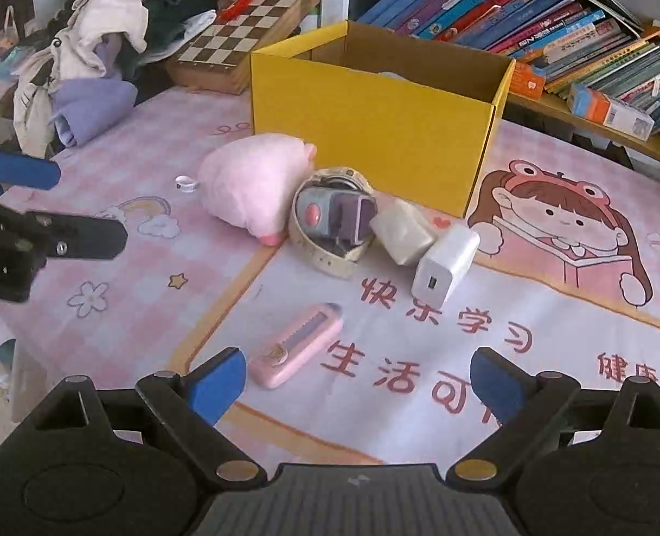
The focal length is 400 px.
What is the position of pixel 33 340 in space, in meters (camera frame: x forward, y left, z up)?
(0.253, 0.234, -0.058)

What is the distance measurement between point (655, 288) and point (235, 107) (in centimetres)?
56.7

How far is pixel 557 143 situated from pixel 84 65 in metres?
0.73

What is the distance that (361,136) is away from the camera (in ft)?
1.20

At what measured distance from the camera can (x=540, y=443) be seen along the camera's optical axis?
63 millimetres

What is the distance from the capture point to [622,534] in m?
0.04

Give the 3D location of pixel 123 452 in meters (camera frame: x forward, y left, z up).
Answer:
(0.058, 0.035, -0.031)

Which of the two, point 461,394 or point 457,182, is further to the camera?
point 457,182

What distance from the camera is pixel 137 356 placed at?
25.3 cm

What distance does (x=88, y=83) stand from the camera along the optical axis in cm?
46.8

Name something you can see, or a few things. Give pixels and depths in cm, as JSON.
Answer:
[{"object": "chessboard", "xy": [250, 26], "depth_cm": 55.9}, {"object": "yellow cardboard box", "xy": [375, 113], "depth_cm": 34.2}, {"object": "cream block", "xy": [403, 231], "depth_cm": 28.2}, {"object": "white charger", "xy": [446, 266], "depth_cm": 26.5}, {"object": "pink plush toy", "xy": [256, 181], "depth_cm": 29.6}, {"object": "pink utility knife", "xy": [296, 346], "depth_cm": 24.9}]

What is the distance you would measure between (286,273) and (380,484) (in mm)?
266

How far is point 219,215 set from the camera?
315 mm

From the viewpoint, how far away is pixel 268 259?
0.32 metres

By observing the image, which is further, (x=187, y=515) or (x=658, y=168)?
(x=658, y=168)

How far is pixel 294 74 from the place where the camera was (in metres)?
0.35

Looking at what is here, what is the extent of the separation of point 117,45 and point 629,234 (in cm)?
76.7

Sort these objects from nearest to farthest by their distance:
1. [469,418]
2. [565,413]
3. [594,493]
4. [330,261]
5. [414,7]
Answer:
[594,493]
[565,413]
[469,418]
[330,261]
[414,7]
